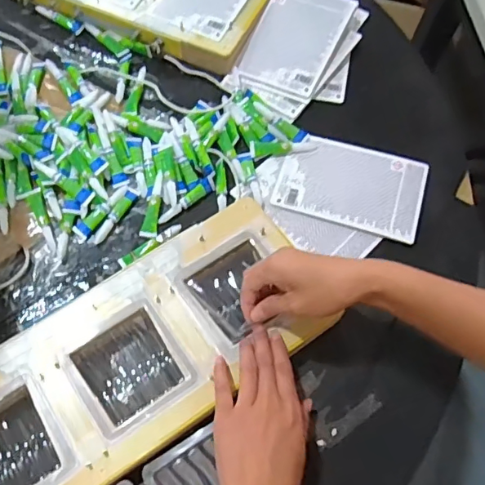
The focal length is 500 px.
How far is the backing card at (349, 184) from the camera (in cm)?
60.3
